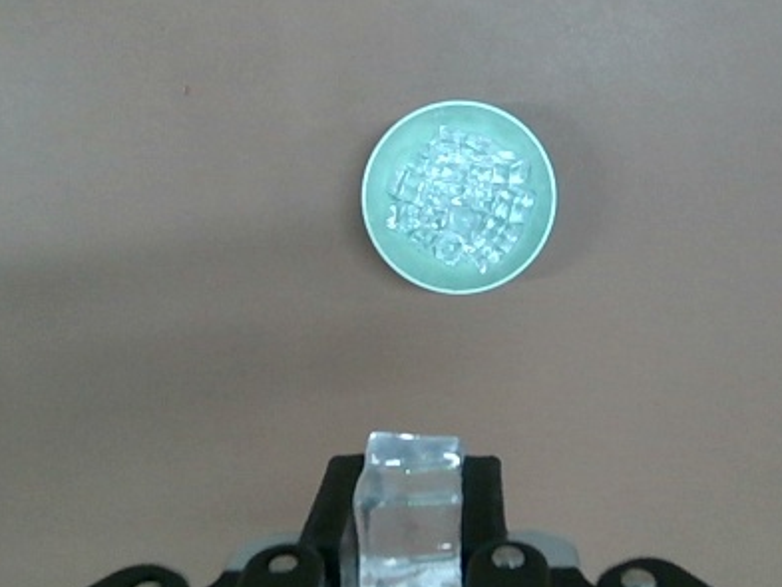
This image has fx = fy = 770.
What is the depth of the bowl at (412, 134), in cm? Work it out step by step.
Physical size: about 13.6 cm
Edges: (459, 100), (459, 293)
Apparent size = 293 - 100 = 193 px
Distance = focal length * physical size / apparent size = 770 * 13.6 / 193 = 54.3 cm
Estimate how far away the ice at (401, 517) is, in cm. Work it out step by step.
Physical size: about 1.9 cm
Edges: (356, 517), (460, 519)
Apparent size = sqrt((460 - 356)^2 + (519 - 517)^2) = 104 px
Distance = focal length * physical size / apparent size = 770 * 1.9 / 104 = 14.1 cm
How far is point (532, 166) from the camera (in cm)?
55.0
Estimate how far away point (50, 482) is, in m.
0.613
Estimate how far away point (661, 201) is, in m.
0.585
